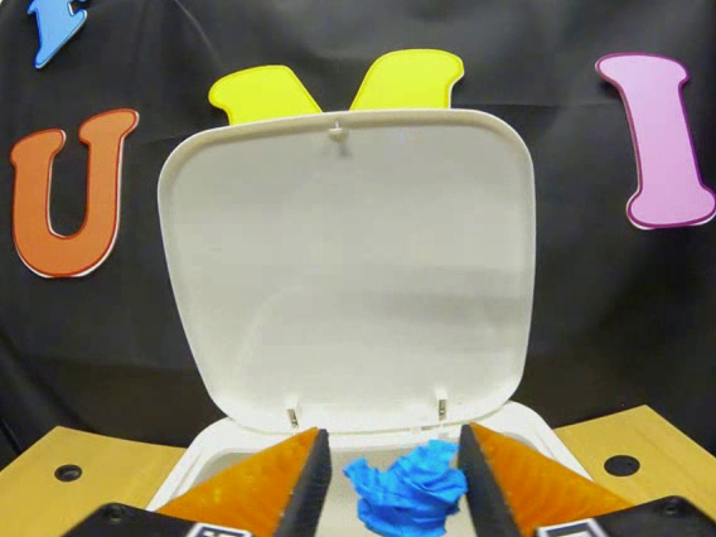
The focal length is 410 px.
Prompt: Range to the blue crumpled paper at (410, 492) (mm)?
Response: about 116 millimeters

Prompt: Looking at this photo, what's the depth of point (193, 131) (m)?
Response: about 0.484 meters

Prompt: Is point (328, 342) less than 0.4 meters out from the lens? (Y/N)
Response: Y

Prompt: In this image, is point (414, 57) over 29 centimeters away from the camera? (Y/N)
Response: Y

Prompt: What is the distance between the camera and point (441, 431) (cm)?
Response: about 20.2 centimeters

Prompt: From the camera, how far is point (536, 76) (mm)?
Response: about 477 millimeters

